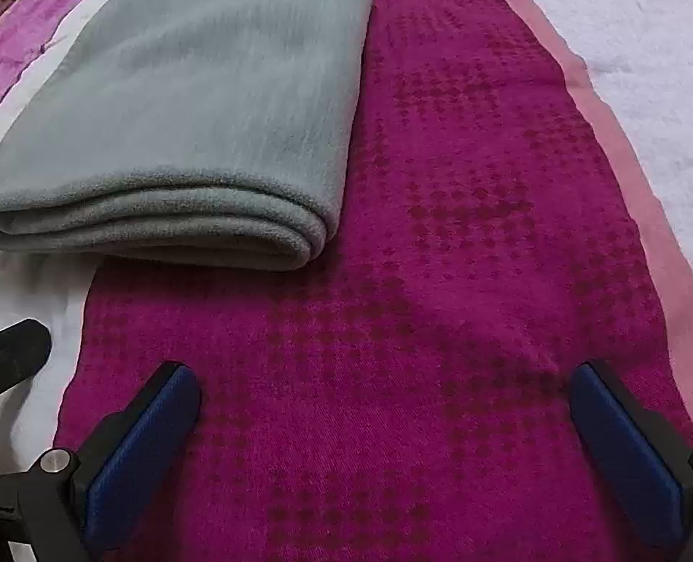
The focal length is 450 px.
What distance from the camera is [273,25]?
0.154 meters

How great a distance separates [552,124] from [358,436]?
118 millimetres

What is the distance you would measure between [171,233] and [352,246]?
4.9cm

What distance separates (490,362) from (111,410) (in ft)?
0.335

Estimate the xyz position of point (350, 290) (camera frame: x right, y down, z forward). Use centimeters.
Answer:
(0.1, 0.3, 11.7)

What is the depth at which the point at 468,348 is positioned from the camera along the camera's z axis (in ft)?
0.339

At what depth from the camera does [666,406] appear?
3.34 inches

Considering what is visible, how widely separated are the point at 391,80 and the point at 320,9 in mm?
41

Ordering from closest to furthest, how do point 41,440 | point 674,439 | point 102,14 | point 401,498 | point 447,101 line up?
1. point 674,439
2. point 401,498
3. point 41,440
4. point 447,101
5. point 102,14

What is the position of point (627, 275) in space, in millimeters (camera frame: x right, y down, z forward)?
(75, 0, 103)

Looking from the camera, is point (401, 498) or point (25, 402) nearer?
point (401, 498)

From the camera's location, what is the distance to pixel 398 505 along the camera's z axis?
0.089m

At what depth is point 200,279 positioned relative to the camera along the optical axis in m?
0.129

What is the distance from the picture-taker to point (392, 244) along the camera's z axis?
0.122 metres

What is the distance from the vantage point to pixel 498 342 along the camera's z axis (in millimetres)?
103

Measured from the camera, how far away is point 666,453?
0.062m

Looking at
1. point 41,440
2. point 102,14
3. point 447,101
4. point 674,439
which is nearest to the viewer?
point 674,439

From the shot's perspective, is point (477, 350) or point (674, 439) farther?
point (477, 350)

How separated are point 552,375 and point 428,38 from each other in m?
0.152

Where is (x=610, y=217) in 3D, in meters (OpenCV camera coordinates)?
(0.076, -0.017, 0.113)

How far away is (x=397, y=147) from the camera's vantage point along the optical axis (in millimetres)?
141

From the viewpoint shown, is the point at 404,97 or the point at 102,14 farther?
the point at 102,14

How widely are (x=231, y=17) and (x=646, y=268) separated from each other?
0.592ft
